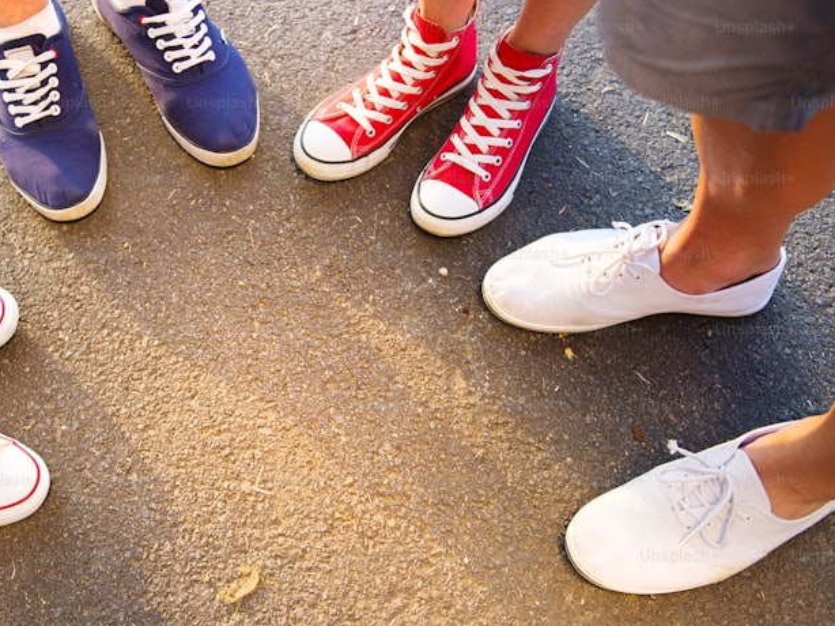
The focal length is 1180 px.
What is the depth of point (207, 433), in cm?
108.7
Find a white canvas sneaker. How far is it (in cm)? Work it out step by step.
Position in the image: (605, 281)
Edges: (483, 281), (777, 283)
Apparent size = sqrt((777 - 483)^2 + (283 - 281)^2) = 294 px
Real size: about 27.9 cm
Depth = focal length * real size / apparent size = 1180 * 27.9 / 294 = 112.0 cm
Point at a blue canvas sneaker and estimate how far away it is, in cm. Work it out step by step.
Position in the image: (46, 124)
Edges: (25, 37), (71, 219)
Apparent size = sqrt((71 - 25)^2 + (219 - 37)^2) = 188 px
Real size: about 18.9 cm
Depth = focal length * real size / apparent size = 1180 * 18.9 / 188 = 118.6 cm
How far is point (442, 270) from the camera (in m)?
1.180
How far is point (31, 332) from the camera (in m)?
1.141
